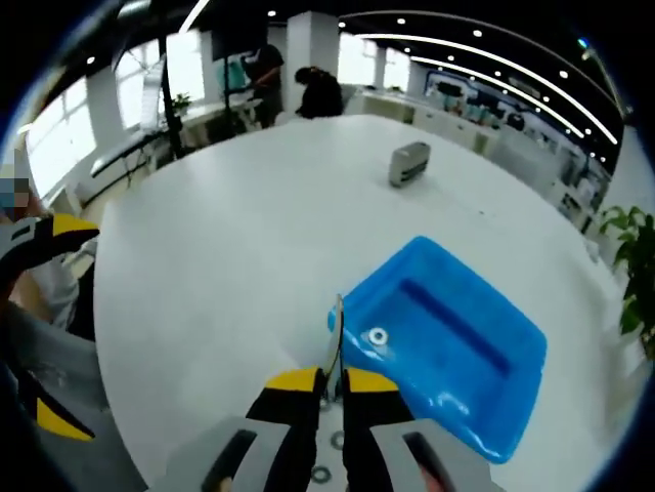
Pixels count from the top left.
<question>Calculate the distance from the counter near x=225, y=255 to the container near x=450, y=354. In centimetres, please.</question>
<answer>25.7 cm</answer>
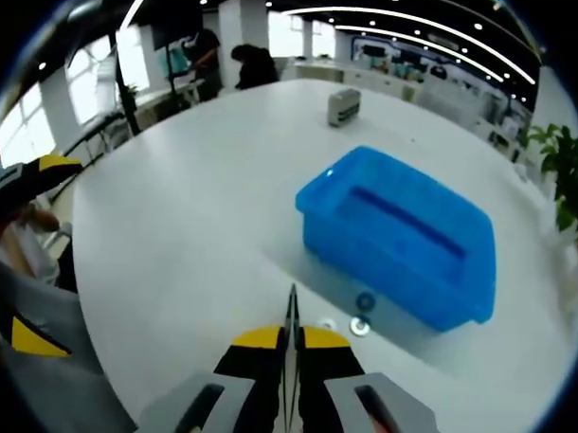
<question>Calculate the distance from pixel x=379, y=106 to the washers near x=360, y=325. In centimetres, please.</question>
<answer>65.5 cm</answer>
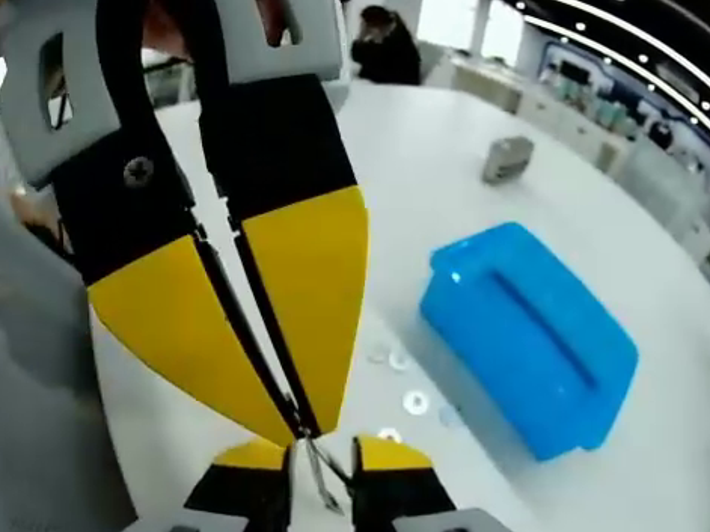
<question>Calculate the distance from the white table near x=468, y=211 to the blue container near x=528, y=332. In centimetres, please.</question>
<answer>17.3 cm</answer>
